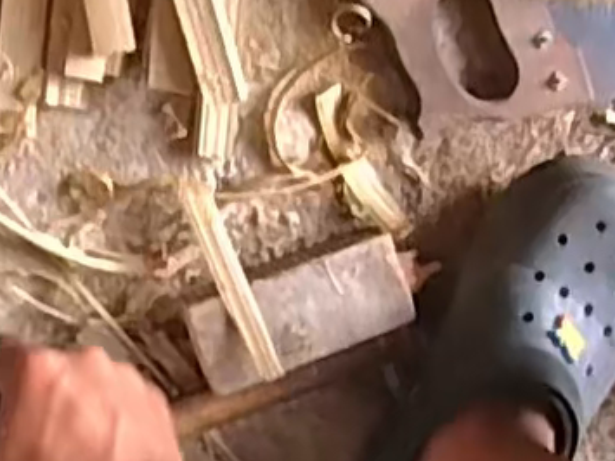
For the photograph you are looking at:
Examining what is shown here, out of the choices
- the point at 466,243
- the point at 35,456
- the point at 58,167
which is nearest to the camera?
the point at 35,456

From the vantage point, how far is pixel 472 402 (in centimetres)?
60.4

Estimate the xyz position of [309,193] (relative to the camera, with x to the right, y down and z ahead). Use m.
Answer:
(0.001, -0.023, 0.650)

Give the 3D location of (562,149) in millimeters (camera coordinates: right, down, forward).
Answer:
(164, -52, 684)

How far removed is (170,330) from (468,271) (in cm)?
18.5

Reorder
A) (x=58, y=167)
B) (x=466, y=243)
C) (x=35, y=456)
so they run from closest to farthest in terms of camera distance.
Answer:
(x=35, y=456) < (x=58, y=167) < (x=466, y=243)

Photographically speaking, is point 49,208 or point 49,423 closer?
point 49,423

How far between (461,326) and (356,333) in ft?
0.207

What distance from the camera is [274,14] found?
60.8 cm

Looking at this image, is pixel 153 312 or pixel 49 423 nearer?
pixel 49 423

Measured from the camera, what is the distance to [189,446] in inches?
25.65

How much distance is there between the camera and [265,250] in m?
0.648

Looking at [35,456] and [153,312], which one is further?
[153,312]

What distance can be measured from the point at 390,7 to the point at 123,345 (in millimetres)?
252

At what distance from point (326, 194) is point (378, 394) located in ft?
0.431

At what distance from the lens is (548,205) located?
62.5 centimetres

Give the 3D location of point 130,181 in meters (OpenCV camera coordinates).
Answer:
(-0.100, -0.028, 0.598)

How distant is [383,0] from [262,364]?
0.217m

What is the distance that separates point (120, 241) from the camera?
2.031ft

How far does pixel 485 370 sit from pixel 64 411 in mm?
253

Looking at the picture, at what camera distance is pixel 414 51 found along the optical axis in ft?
1.992

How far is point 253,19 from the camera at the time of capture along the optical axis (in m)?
0.605

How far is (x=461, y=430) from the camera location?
594mm
